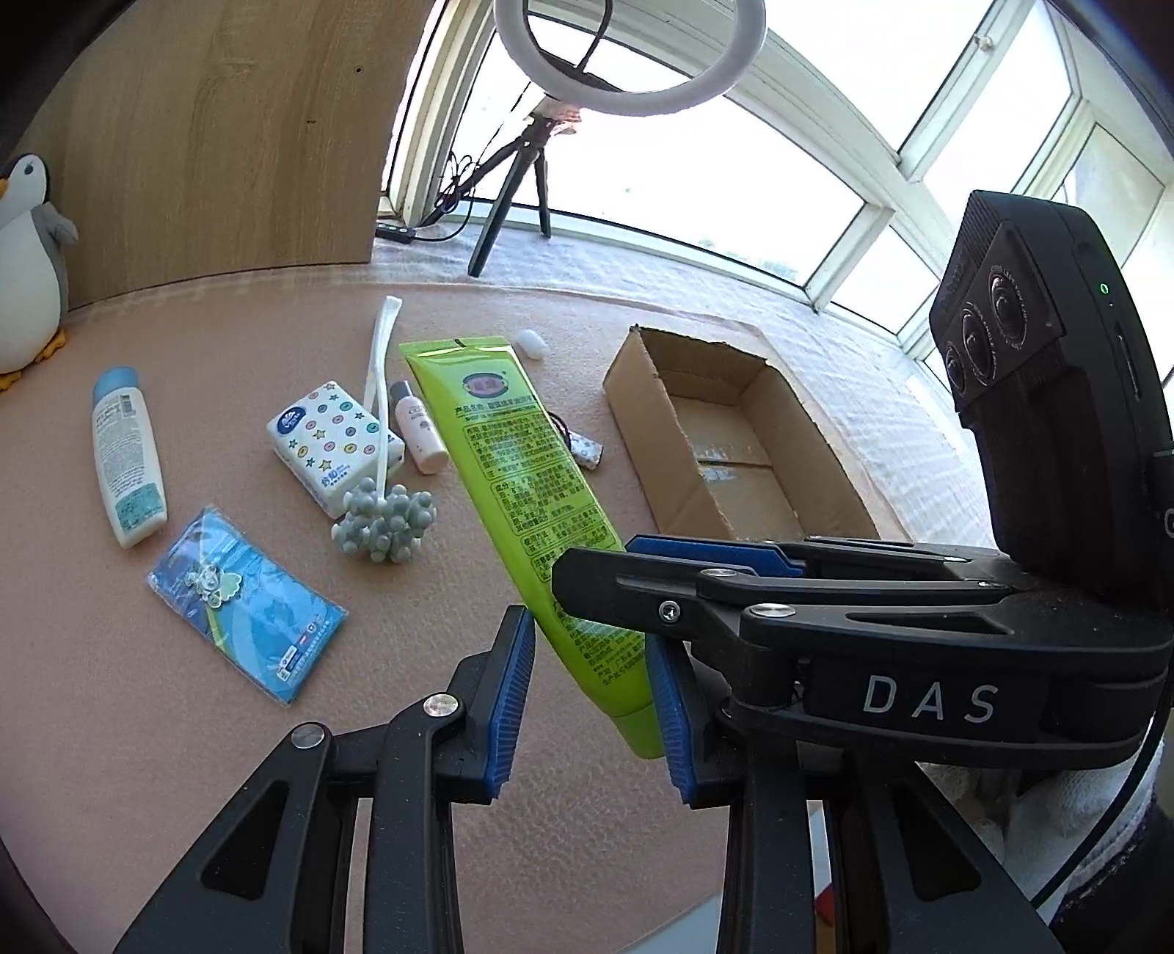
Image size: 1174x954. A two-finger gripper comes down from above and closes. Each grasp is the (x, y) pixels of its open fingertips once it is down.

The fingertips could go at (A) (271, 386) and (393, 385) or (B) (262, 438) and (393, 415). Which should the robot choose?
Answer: B

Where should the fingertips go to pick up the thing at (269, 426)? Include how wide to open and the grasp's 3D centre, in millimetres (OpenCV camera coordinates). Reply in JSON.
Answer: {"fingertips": [[263, 465], [401, 448]], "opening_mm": 89, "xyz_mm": [-154, -26, 237]}

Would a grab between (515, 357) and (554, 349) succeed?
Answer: Yes

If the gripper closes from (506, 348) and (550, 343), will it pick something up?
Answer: Yes

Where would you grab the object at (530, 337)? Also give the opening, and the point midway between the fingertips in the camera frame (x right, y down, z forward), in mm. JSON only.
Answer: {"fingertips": [[514, 332], [549, 363]], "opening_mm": 47, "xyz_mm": [-51, -134, 378]}

